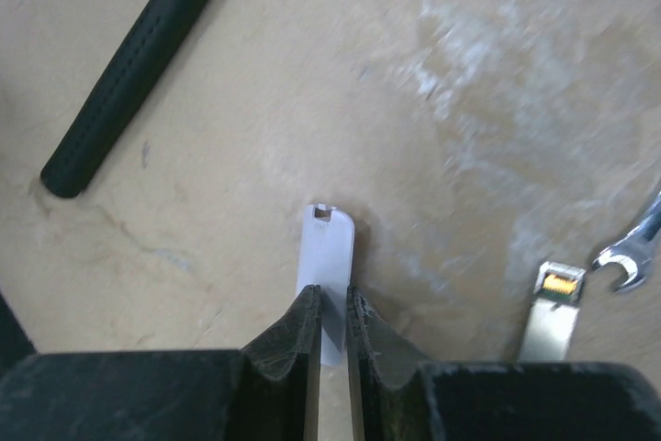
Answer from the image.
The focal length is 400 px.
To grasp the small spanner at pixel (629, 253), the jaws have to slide right.
